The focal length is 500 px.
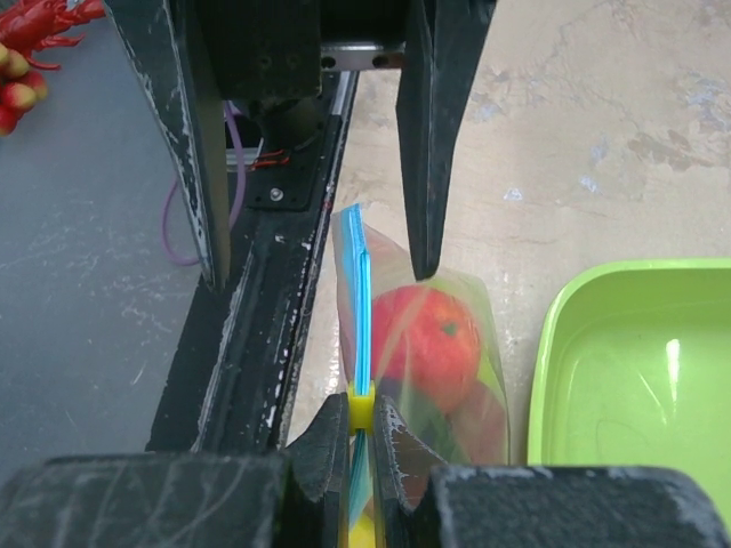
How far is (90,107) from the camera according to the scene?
25.73 inches

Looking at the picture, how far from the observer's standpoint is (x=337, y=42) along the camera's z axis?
0.18m

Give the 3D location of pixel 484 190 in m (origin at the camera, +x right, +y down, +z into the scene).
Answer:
(0.117, -0.083, 0.488)

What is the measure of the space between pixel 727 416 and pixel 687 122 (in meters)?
0.28

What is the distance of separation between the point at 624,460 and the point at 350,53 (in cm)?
34.3

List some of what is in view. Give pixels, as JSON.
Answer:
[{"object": "red apple", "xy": [427, 331]}]

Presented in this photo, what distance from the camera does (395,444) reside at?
9.6 cm

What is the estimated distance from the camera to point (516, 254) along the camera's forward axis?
0.45 metres

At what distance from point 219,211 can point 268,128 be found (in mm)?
392

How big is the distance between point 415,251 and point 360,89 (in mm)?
473

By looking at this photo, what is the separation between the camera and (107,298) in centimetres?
51.5

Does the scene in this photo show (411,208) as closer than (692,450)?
Yes

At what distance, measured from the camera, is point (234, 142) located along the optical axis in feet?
1.81

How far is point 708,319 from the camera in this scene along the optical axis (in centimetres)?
37.4

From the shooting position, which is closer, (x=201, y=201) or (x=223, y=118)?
(x=201, y=201)

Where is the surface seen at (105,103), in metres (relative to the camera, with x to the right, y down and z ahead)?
(-0.342, -0.224, 0.653)

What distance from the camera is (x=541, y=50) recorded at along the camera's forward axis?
0.55 m
